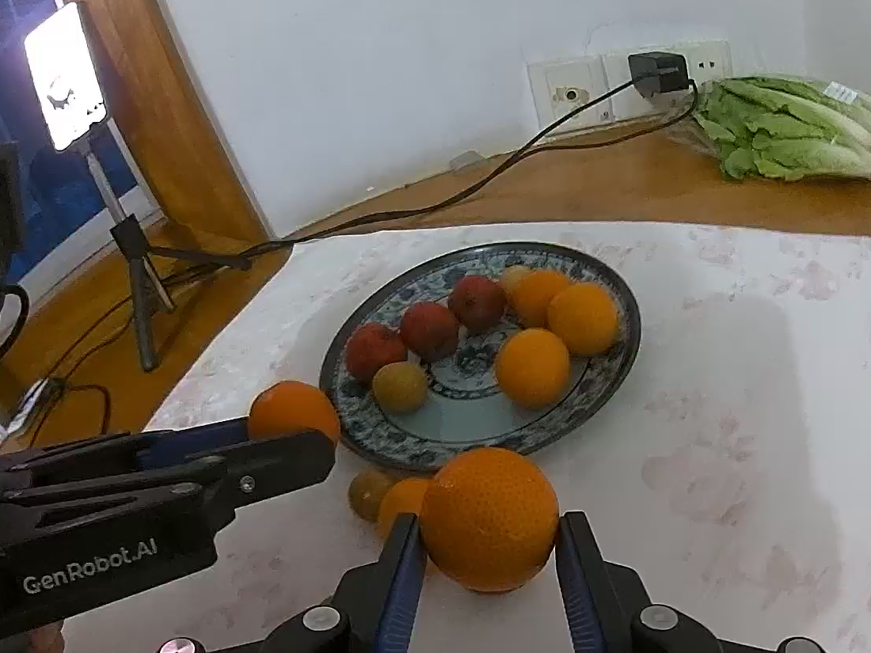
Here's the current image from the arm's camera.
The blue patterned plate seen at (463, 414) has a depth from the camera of 23.9 cm.
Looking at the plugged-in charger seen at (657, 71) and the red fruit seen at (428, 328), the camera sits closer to the red fruit.
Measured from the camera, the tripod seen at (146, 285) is 39.5 cm away.
